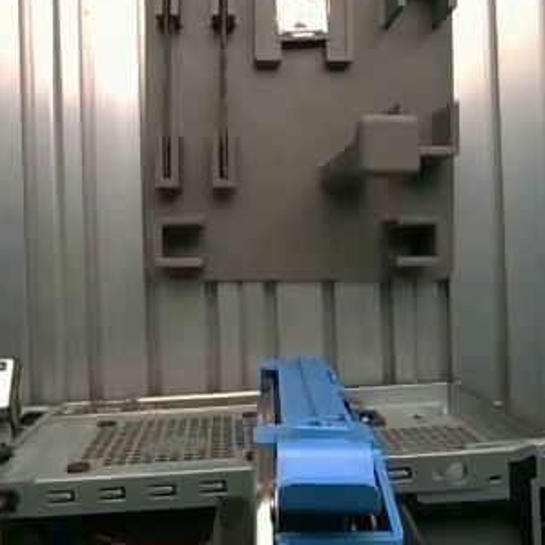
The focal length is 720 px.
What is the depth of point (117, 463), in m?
0.333
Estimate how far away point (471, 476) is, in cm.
32.0
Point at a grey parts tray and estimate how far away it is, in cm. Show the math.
Location: (303, 119)
Endpoints: (146, 118), (456, 118)
Size in the image = 456 - 146 = 310 px
Physical size ~ 20.2 cm
Depth = focal length * physical size / size in the image = 720 * 20.2 / 310 = 46.9 cm
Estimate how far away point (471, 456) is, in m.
0.319
